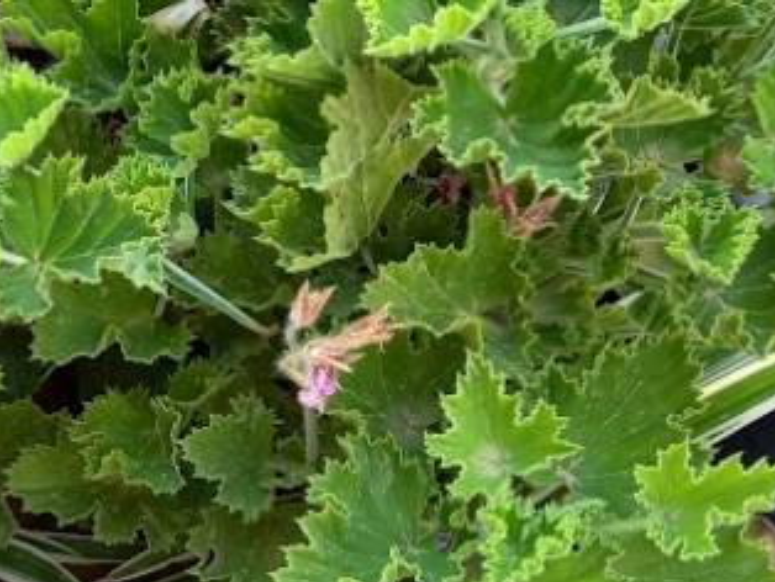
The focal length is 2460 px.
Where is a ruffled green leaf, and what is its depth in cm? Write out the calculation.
Position in the image: (526, 117)
Edges: (420, 119), (598, 114)
Size in the image = √((598 - 420)² + (119 - 114)²) = 178 px
Physical size ≈ 4.7 cm
Depth = focal length × physical size / size in the image = 2460 × 4.7 / 178 = 65.0 cm
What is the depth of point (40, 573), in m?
0.854
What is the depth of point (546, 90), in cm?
65.7
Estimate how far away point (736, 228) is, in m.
0.671
